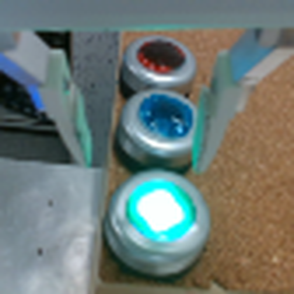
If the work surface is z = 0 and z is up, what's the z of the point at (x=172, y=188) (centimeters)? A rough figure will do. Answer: approximately 4 cm
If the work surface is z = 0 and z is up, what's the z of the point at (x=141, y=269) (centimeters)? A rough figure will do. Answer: approximately 2 cm
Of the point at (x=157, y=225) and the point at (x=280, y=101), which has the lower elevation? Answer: the point at (x=280, y=101)
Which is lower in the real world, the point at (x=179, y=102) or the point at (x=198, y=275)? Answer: the point at (x=198, y=275)
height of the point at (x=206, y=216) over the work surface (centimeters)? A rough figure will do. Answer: approximately 3 cm
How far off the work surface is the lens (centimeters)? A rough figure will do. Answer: approximately 24 cm
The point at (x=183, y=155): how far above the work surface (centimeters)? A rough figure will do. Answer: approximately 3 cm
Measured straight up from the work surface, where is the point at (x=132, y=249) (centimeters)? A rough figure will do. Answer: approximately 3 cm
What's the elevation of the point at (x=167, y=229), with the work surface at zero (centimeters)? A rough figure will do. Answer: approximately 4 cm
